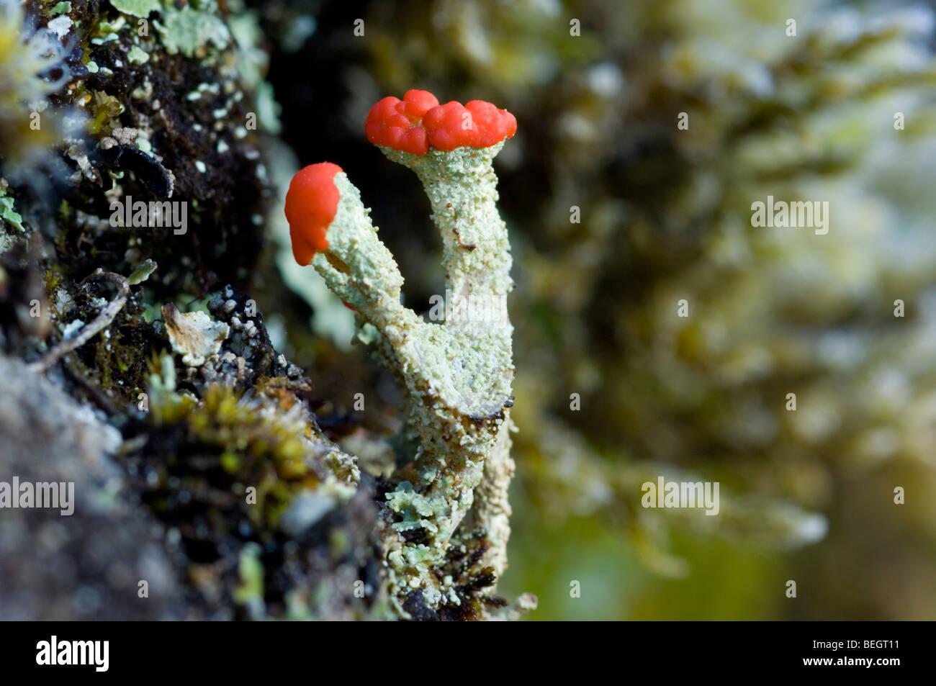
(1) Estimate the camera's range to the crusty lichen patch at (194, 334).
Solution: Around 1.4 in
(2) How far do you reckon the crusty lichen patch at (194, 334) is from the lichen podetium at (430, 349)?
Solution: Around 0.4 in
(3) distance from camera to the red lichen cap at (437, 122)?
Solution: Around 1.4 in
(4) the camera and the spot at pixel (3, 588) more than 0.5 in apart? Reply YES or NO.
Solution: YES
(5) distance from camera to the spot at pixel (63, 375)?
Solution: Around 1.3 in
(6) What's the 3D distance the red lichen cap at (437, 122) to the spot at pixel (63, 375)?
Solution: Around 0.6 in
